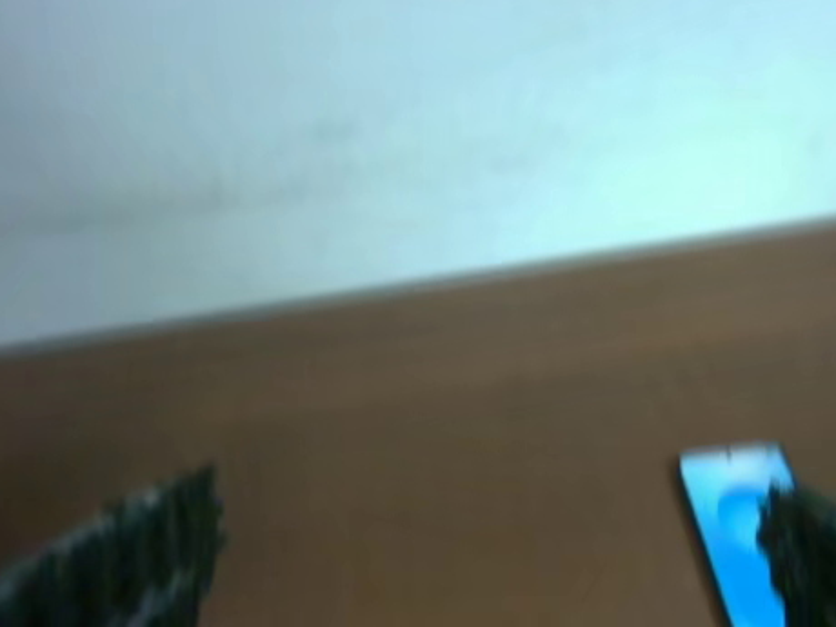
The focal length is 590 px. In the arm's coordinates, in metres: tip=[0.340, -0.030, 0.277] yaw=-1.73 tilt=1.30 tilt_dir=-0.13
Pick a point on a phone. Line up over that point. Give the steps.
Phone: pixel (729, 475)
Where the gripper would land: below the picture
Gap right in the picture: about 0.126 m
Gap up in the picture: about 0.168 m
Picture right, in the arm's axes = (cos(yaw), sin(yaw)) = (cos(-1.73), sin(-1.73)) = (-0.159, -0.987)
Picture up, in the arm's axes = (-sin(yaw), cos(yaw)) = (0.987, -0.159)
Move = gap right * picture right + gap up * picture up = 0.126 * (-0.159, -0.987) + 0.168 * (0.987, -0.159) = (0.146, -0.151) m
Goal = tip + move = (0.340, -0.030) + (0.146, -0.151) = (0.486, -0.181) m
Length of the move = sqrt(0.146^2 + (-0.151)^2) = 0.210 m
Lined up before moving (within 0.02 m)? 0.210 >= 0.02, so no
